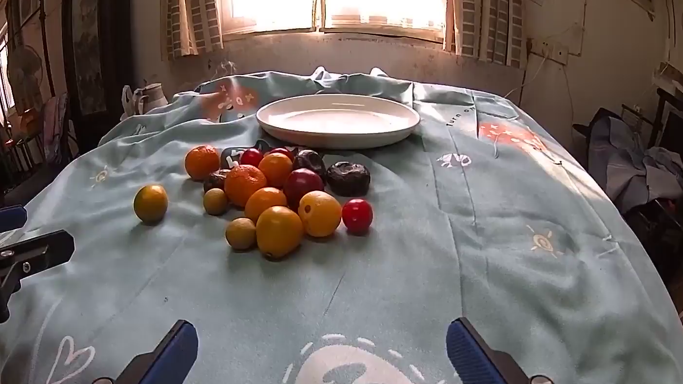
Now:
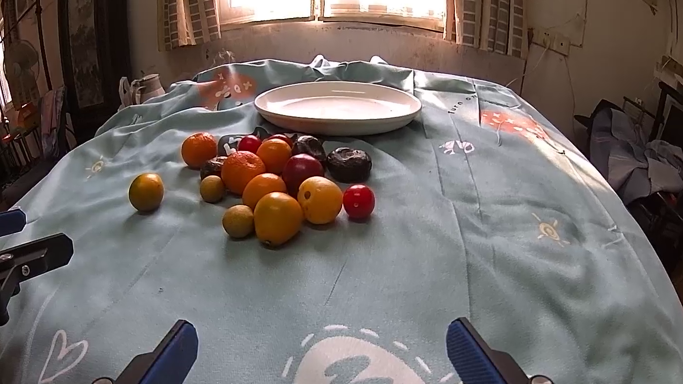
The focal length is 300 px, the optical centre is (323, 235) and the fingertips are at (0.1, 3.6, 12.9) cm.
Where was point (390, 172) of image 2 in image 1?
[388, 186]
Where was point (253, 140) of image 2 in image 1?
[255, 153]
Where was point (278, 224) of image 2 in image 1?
[279, 237]
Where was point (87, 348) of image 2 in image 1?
[93, 354]
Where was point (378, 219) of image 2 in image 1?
[376, 232]
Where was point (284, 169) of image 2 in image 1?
[285, 183]
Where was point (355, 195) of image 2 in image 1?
[353, 209]
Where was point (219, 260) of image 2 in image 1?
[221, 271]
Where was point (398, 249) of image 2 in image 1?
[394, 261]
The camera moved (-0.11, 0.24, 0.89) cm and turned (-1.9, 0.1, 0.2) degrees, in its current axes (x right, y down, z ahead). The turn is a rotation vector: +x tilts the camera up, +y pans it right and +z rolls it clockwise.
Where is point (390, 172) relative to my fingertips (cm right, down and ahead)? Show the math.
In image 1: (388, 186)
Lens distortion: small
Corrected for the turn = (388, 186) rotated by (1.9, -0.1, -0.2) degrees = (388, 176)
Disparity in y = 176 - 172 = 4 px, too small to triangulate
Estimated depth ≈ 29.0 cm
Right of the camera ≈ 6.7 cm
Down from the camera ≈ -6.3 cm
Offset = (right, down, depth) - fingertips = (6.7, -6.3, 29.0) - (0.1, 3.6, 12.9) = (6.6, -9.9, 16.1) cm
Between the fingers? no
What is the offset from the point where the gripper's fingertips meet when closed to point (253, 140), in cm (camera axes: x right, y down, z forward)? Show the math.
In image 1: (255, 153)
Lens distortion: small
Corrected for the turn = (255, 153) rotated by (1.9, -0.1, -0.2) degrees = (253, 142)
Disparity in y = 142 - 140 = 2 px, too small to triangulate
Estimated depth ≈ 33.4 cm
Right of the camera ≈ -8.3 cm
Down from the camera ≈ -11.3 cm
Offset = (right, down, depth) - fingertips = (-8.3, -11.3, 33.4) - (0.1, 3.6, 12.9) = (-8.4, -14.9, 20.5) cm
Between the fingers? no
